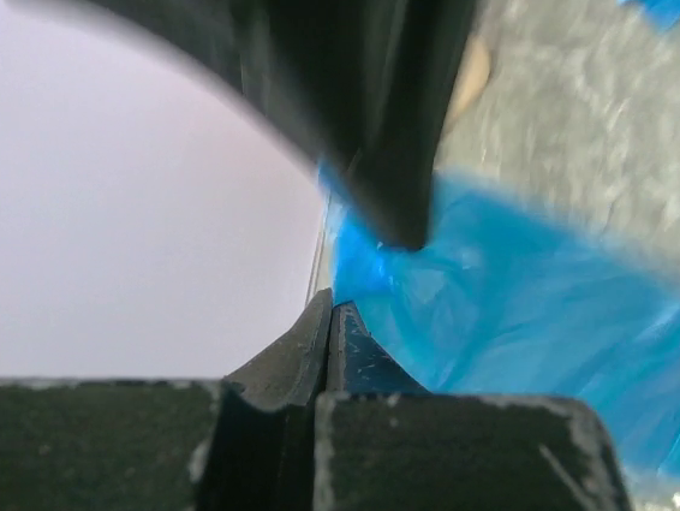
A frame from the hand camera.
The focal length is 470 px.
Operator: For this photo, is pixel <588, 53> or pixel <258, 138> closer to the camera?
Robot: pixel <588, 53>
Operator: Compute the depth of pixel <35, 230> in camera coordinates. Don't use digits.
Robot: five hundred thirteen millimetres
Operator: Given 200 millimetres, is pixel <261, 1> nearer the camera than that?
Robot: yes
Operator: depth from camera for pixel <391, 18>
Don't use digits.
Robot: one hundred ten millimetres
